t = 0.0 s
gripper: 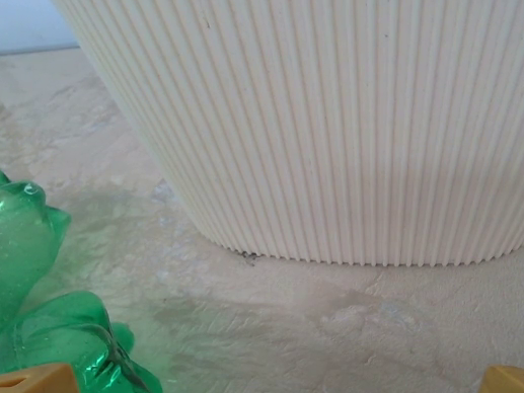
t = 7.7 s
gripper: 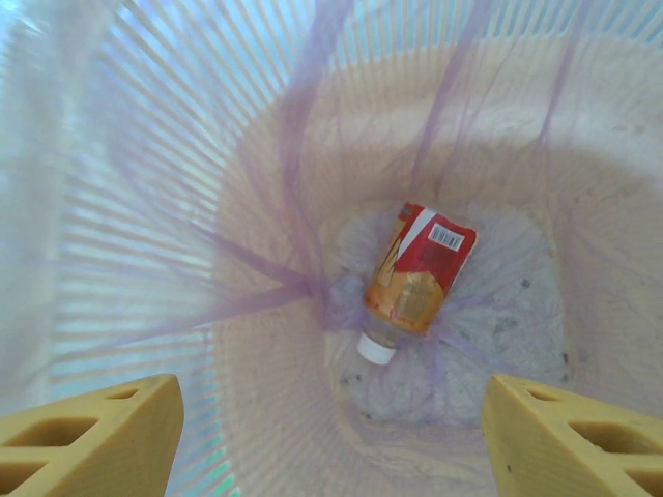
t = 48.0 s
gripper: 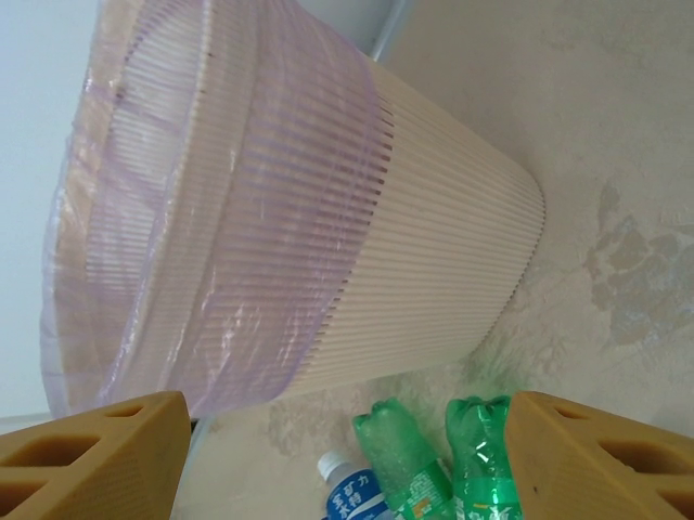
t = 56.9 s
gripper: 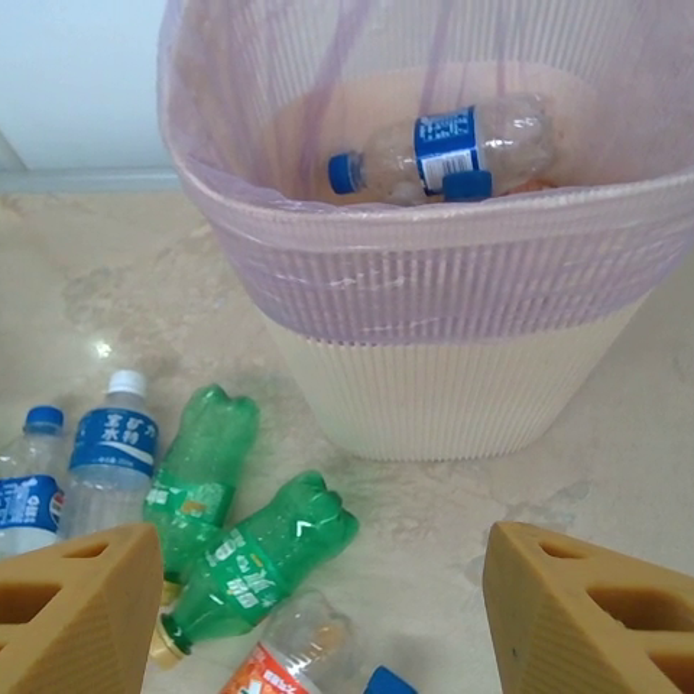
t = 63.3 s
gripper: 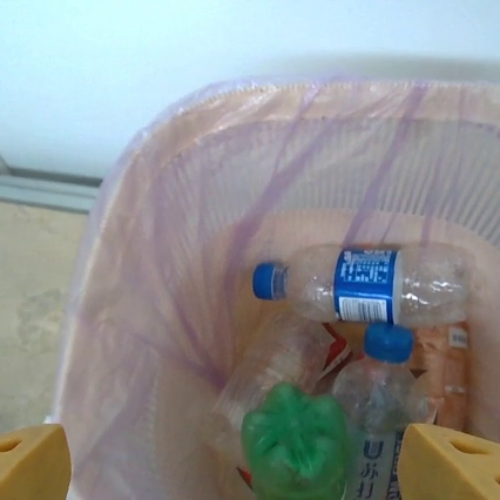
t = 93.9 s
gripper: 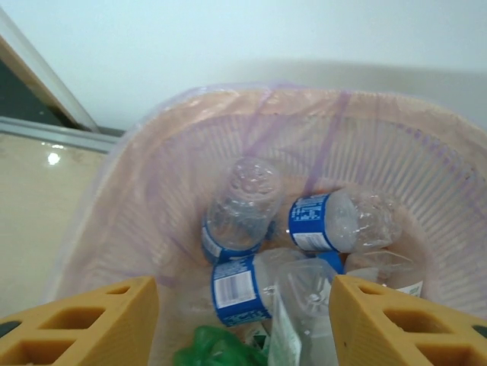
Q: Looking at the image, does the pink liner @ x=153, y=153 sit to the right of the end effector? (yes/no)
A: no
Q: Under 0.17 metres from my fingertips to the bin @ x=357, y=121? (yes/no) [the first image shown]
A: yes
